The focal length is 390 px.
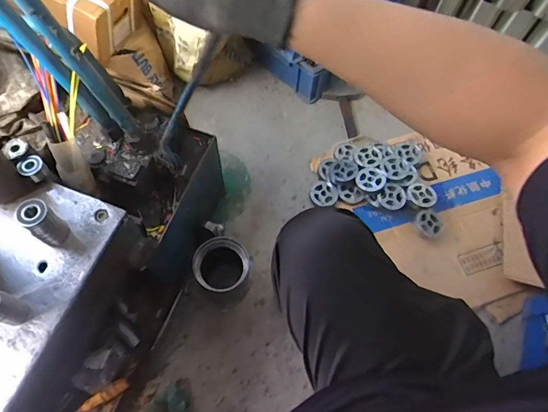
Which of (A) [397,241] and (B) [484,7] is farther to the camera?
(B) [484,7]

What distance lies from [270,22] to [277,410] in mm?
831

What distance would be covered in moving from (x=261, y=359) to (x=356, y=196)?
0.497 meters

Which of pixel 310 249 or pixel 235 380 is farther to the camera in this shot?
pixel 235 380

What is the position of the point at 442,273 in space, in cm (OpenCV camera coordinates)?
(46.3, 18.4, 107.5)

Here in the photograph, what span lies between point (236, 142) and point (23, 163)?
66.9cm

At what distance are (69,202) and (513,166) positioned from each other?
0.575m

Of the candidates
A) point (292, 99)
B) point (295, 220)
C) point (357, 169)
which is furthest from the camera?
point (292, 99)

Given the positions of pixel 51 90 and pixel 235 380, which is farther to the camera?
pixel 235 380

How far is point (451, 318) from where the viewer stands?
0.538 m

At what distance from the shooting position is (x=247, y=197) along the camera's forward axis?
1.108 m

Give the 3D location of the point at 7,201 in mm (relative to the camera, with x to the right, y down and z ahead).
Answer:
(-396, -7, 579)

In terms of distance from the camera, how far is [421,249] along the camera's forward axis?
3.569 ft

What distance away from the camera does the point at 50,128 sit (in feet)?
2.082

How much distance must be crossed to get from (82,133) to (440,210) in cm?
91.1

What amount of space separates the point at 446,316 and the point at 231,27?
0.454 meters

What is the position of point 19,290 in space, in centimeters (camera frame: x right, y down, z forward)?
(-34.7, 11.5, 53.3)

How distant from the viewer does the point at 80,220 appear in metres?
0.579

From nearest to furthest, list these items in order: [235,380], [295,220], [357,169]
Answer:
[295,220] → [235,380] → [357,169]

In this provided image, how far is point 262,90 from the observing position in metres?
1.271

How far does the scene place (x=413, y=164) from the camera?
1.096 meters

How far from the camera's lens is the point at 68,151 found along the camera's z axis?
655 mm

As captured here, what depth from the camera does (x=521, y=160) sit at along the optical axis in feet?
1.116
